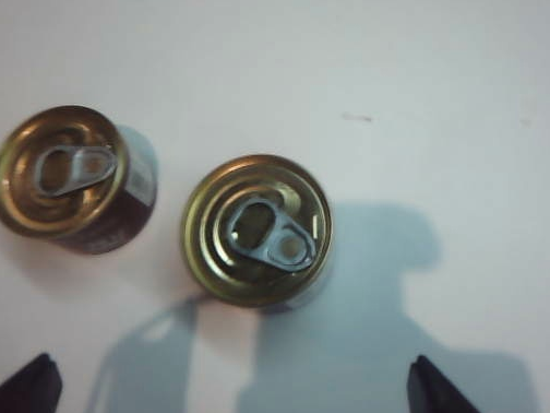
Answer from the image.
Question: How wide should I open the fingers to get around the gold pull-tab lid seen at [68, 169] (millimetres)? A rough figure will do.
Answer: Side to side, the width of the gold pull-tab lid seen at [68, 169] is about 18 mm.

Question: So how long's the gold pull-tab lid seen at [68, 169] (millimetres)? A rough figure will do.
Answer: The longest side of the gold pull-tab lid seen at [68, 169] is approximately 33 mm.

